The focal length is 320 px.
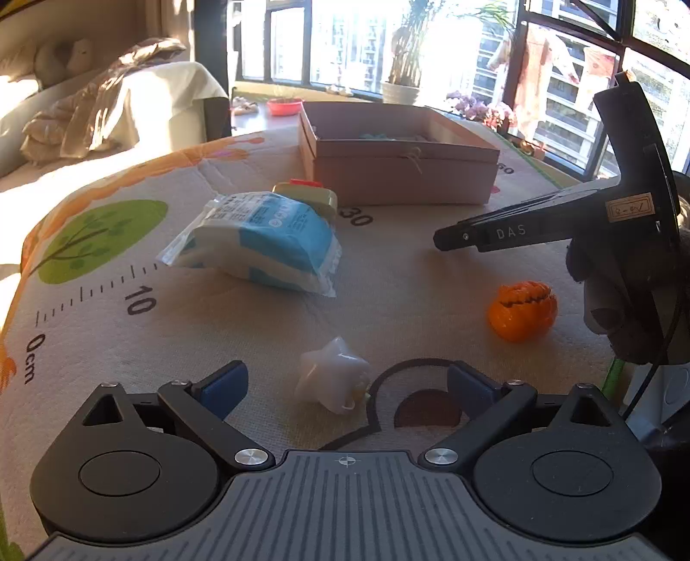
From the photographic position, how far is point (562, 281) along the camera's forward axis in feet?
0.810

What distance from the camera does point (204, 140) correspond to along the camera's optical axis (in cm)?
87.7

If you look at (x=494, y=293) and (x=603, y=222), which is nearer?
(x=603, y=222)

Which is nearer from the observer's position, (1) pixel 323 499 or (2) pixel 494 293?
(1) pixel 323 499

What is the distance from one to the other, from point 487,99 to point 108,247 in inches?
92.41

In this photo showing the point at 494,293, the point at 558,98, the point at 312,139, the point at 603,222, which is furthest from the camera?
the point at 558,98

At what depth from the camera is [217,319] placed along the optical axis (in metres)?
0.194

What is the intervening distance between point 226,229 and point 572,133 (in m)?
2.287

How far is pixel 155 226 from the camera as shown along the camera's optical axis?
0.271 m

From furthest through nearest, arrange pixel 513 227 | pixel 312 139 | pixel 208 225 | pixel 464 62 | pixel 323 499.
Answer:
pixel 464 62 > pixel 312 139 > pixel 208 225 > pixel 513 227 > pixel 323 499

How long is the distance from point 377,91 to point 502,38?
1.277 metres

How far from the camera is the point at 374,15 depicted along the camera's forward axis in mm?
2081

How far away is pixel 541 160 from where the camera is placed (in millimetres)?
1686

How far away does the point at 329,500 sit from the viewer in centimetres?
4.8

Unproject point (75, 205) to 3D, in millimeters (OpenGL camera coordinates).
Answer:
(-357, 106, -305)

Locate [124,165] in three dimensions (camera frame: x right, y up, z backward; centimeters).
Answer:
(-61.6, 33.6, -69.8)

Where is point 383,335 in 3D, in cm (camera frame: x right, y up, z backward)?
(2.3, -3.0, -19.7)

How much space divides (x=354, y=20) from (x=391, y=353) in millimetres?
3165

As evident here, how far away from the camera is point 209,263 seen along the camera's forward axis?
8.15 inches

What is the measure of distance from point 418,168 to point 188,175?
0.276 metres

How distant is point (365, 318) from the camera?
20.6cm

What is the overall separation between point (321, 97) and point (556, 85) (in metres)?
2.010

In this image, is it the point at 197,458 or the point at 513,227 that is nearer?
the point at 197,458
